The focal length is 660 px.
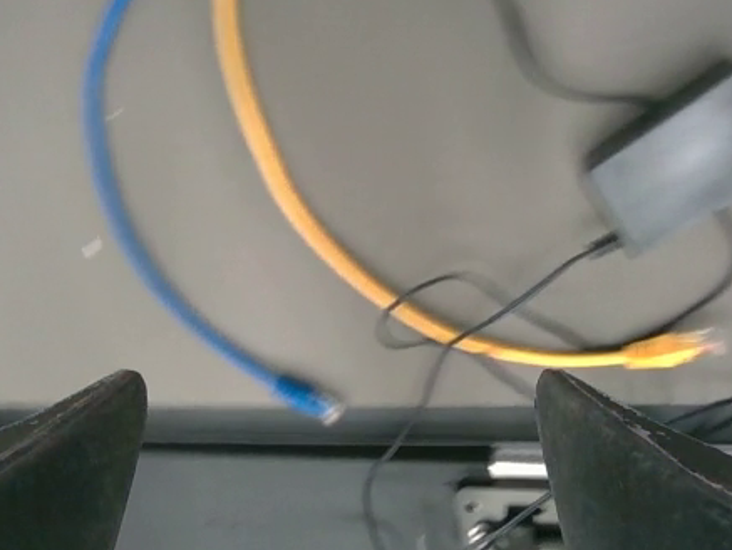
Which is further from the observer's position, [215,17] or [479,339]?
[479,339]

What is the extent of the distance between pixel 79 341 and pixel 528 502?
0.310 metres

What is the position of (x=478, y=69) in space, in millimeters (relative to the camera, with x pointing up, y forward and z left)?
(92, 298, -50)

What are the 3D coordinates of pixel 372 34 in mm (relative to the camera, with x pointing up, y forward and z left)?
(110, 304, -3)

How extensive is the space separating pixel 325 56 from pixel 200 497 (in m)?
0.322

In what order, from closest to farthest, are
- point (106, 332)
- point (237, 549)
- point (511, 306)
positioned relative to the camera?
point (511, 306) < point (106, 332) < point (237, 549)

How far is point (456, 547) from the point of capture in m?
0.417

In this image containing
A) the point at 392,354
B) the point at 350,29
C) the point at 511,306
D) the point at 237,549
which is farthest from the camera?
the point at 237,549

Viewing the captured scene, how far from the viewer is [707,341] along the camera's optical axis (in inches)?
12.00

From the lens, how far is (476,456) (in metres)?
0.390

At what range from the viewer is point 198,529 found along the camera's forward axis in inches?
18.96

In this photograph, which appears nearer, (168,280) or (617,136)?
(617,136)

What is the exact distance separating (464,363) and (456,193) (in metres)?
0.097

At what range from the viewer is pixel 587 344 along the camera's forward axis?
1.109ft

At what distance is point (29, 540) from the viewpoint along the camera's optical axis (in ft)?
0.305

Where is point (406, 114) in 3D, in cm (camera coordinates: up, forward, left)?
(7.6, 31.6, -1.9)

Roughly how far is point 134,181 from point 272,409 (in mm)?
164

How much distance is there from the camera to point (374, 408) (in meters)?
0.396

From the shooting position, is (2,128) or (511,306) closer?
(511,306)

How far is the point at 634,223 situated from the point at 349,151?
5.47 inches

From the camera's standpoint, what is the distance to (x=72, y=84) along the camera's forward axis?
1.180 ft

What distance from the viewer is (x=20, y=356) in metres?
0.466

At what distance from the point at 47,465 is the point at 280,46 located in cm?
26.1
